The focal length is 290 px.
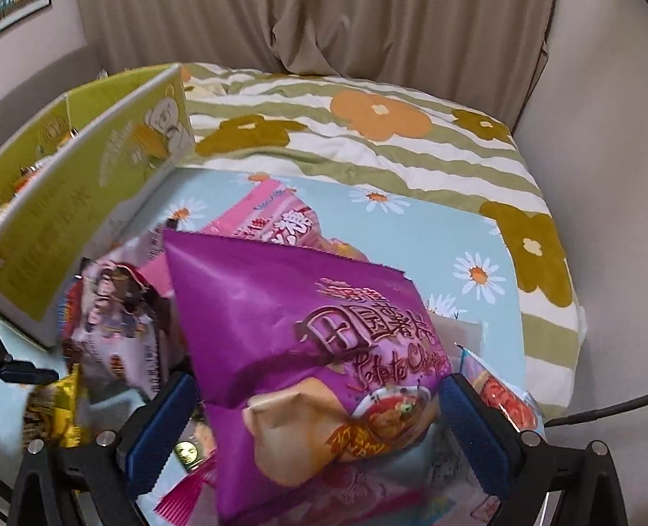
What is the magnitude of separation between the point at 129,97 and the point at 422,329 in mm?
259

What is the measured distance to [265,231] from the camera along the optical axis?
150 mm

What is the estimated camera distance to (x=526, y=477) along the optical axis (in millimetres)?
42

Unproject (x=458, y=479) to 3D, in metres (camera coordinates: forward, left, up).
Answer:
(0.085, -0.058, -0.087)

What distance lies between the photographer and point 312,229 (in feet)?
0.51

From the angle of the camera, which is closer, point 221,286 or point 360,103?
point 221,286

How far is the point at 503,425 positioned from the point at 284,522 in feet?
0.30

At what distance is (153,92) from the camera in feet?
0.62

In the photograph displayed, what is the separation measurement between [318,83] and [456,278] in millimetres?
775

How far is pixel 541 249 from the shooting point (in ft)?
1.42

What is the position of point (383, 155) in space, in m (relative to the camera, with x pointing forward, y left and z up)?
(0.578, -0.126, 0.229)

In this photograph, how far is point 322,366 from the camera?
80 millimetres

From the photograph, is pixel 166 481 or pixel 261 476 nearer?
pixel 261 476

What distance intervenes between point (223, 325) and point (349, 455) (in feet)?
0.21

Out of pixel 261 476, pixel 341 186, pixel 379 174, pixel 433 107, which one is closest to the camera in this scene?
pixel 261 476

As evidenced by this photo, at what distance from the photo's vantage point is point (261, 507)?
0.219ft

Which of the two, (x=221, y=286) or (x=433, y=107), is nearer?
(x=221, y=286)

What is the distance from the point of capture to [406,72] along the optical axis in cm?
91.0

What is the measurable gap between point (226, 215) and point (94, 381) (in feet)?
0.43

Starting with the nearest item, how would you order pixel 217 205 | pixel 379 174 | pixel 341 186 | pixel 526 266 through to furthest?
pixel 217 205 → pixel 341 186 → pixel 526 266 → pixel 379 174

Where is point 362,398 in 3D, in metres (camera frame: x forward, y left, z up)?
(0.080, -0.012, -0.041)

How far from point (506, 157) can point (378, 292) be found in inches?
28.68

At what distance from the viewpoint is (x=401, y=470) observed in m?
0.10
